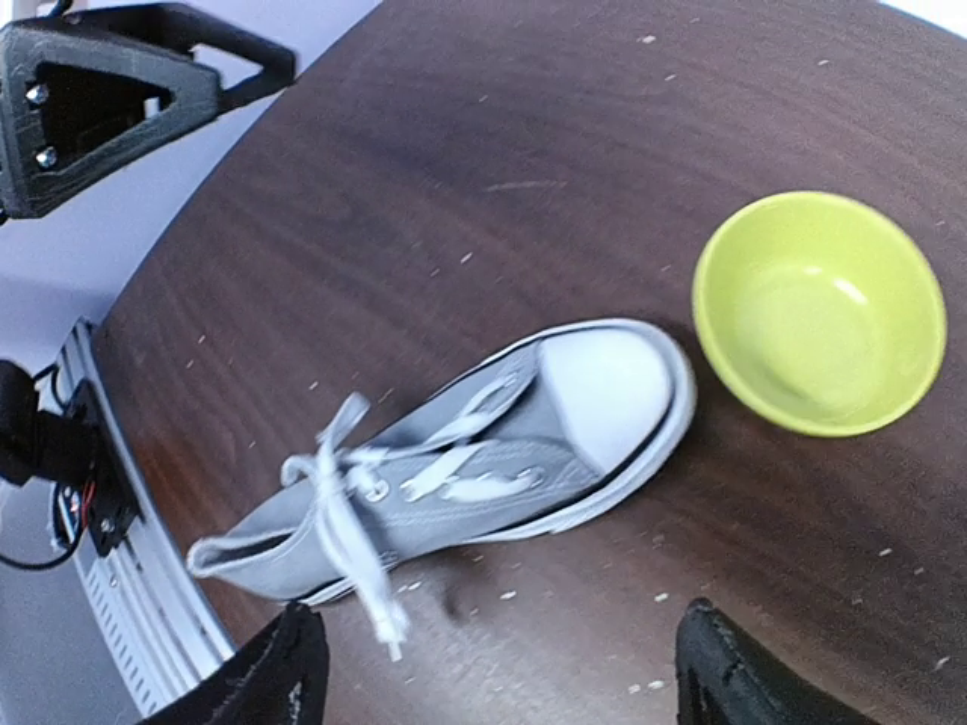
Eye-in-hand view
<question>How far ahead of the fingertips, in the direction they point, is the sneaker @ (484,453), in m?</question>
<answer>Still 0.105 m.</answer>
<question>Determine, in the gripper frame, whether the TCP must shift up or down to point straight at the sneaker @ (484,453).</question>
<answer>It's down in the gripper's frame.</answer>
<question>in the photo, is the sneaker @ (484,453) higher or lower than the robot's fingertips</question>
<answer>The sneaker @ (484,453) is higher in the photo.</answer>
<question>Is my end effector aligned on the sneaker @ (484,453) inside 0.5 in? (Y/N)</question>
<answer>N.</answer>
